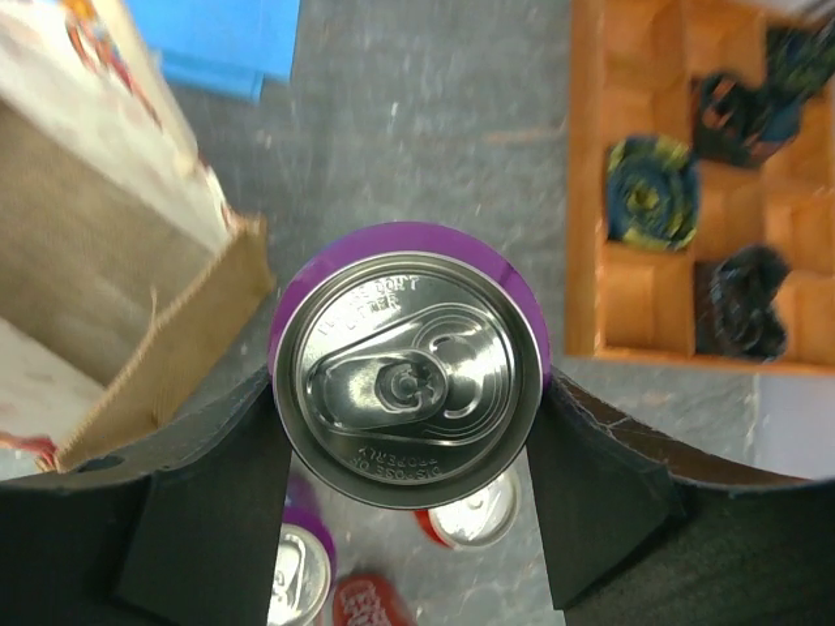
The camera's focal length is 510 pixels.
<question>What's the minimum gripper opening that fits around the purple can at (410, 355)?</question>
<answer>6.4 cm</answer>
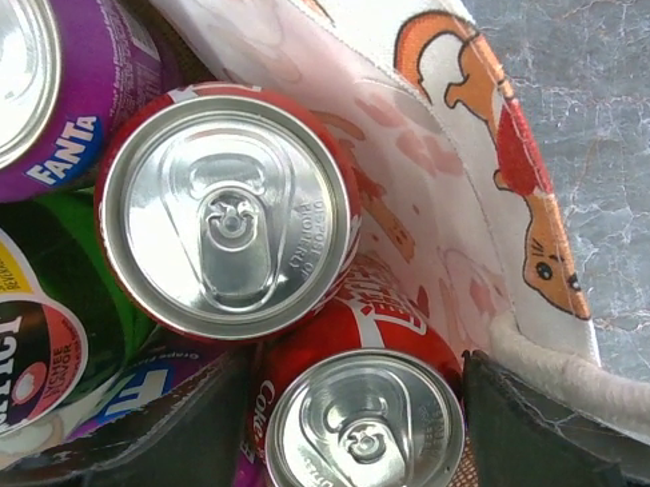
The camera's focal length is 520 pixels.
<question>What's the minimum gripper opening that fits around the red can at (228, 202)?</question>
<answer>5.6 cm</answer>
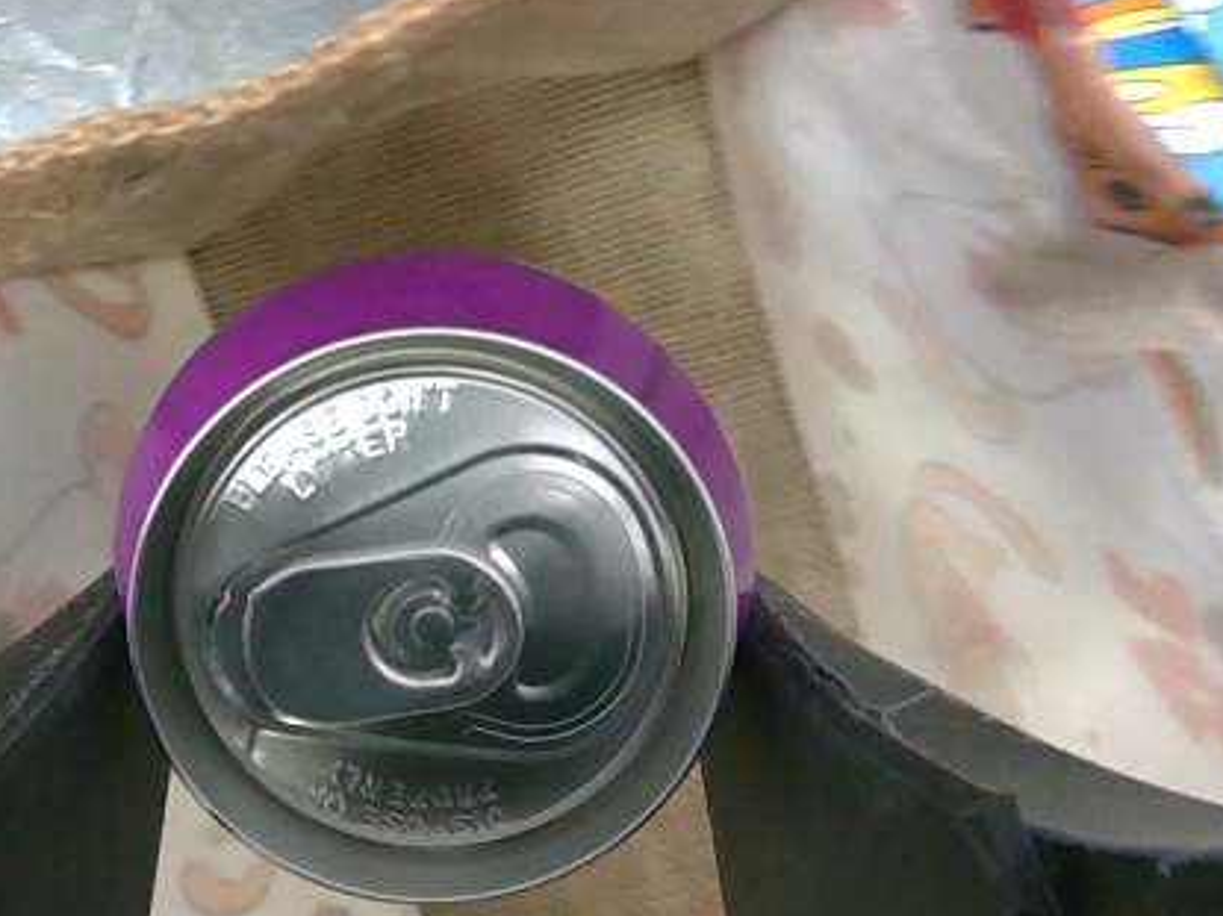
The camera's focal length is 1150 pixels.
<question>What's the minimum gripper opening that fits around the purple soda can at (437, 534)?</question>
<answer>6.2 cm</answer>
